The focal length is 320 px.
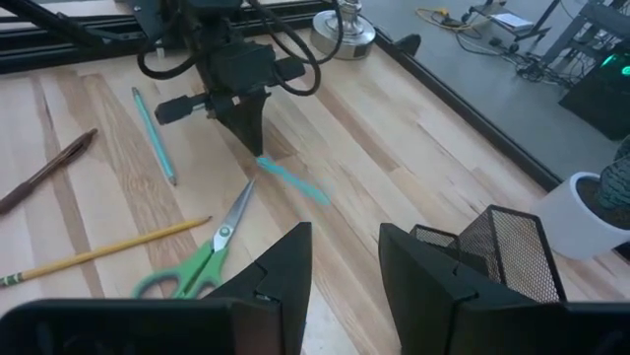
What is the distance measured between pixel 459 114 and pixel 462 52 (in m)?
2.439

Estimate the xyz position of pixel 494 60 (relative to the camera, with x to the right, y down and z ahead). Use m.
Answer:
(1.486, -0.989, 2.644)

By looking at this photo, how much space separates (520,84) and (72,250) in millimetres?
2957

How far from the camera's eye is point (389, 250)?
0.093 meters

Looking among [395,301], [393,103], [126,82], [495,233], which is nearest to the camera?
[395,301]

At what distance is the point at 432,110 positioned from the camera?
0.568 meters

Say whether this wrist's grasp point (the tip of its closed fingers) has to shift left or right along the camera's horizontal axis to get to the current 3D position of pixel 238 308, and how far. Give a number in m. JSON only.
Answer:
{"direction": "left", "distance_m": 0.019}

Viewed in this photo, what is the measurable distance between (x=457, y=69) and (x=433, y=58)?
0.651 ft

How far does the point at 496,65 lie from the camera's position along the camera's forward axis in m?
2.590

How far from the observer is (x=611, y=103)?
213.4 centimetres

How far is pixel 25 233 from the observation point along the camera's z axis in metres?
0.310

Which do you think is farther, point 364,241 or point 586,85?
point 586,85

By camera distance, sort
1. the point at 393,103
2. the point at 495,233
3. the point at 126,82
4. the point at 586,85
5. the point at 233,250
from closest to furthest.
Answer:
the point at 495,233, the point at 233,250, the point at 126,82, the point at 393,103, the point at 586,85

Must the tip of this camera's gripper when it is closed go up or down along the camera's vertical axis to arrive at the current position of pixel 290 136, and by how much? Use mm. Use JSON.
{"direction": "up", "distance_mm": 80}

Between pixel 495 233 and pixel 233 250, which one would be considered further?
pixel 233 250

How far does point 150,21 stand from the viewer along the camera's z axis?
1.712 ft

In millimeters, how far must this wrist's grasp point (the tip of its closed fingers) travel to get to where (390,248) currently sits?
20

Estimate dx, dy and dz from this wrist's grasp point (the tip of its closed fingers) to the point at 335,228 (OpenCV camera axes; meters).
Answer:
(0.012, 0.039, 0.273)

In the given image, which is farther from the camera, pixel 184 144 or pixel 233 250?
pixel 184 144

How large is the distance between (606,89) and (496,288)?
2.895 meters

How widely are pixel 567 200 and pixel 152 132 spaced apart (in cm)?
53.5

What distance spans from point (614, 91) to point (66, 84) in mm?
2900

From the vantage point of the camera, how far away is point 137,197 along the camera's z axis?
0.357 metres

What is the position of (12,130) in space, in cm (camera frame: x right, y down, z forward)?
(-36.2, -5.8, 37.7)

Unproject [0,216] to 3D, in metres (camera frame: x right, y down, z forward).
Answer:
(-0.314, 0.037, 0.315)

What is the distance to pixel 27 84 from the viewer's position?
16.72 inches

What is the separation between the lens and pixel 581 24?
93.47 inches
